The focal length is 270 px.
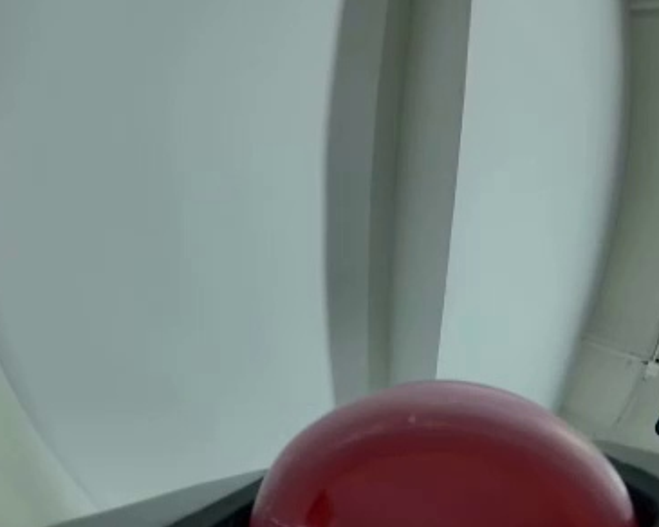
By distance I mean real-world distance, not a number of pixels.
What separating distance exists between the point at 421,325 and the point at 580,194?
833mm

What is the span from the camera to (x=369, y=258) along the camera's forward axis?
1.976ft

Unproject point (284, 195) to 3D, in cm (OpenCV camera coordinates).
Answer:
(-8.0, -11.7, 49.9)

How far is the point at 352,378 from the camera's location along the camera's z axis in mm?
643

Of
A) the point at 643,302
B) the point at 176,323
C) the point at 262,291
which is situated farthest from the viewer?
the point at 643,302

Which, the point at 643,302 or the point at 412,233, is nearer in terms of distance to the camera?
the point at 412,233

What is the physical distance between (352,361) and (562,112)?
0.90 meters

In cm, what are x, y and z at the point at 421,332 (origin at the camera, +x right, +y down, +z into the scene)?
(19.0, 14.6, 54.1)

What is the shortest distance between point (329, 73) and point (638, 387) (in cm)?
226.2

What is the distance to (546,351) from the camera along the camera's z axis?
34.18 inches

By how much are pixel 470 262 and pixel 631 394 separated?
1.96 meters

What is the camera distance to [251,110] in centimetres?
44.5

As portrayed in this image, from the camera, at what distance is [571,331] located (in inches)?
41.01

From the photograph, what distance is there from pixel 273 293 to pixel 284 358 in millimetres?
138

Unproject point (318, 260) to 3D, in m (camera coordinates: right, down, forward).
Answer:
(-0.021, -0.005, 0.551)

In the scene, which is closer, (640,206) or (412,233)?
(412,233)

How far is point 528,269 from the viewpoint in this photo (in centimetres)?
62.1

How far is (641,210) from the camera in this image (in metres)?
0.96

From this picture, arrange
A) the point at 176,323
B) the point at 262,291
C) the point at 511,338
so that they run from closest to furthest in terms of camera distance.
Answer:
the point at 176,323 < the point at 262,291 < the point at 511,338

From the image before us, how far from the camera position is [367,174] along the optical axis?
1.843ft

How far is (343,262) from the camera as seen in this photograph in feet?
1.89

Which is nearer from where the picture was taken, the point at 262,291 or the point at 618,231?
the point at 262,291

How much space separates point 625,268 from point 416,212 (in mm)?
1736
